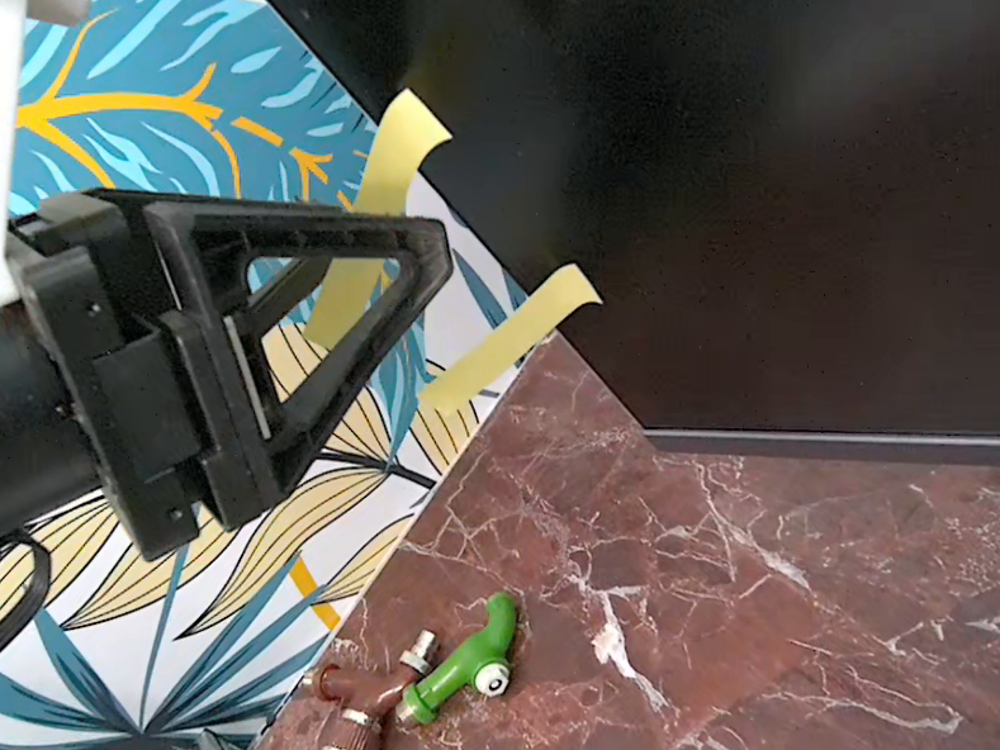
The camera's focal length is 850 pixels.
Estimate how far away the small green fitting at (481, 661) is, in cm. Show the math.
True span ≈ 9.2 cm
Endpoints: (425, 723), (517, 623)
Span in the image = √((517 − 425)² + (723 − 623)²) = 136 px
Distance = focal length × true span ÷ span in the image = 850 × 9.2 ÷ 136 = 57.5 cm
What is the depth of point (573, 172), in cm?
24.6
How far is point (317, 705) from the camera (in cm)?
67.5
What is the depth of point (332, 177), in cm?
65.8
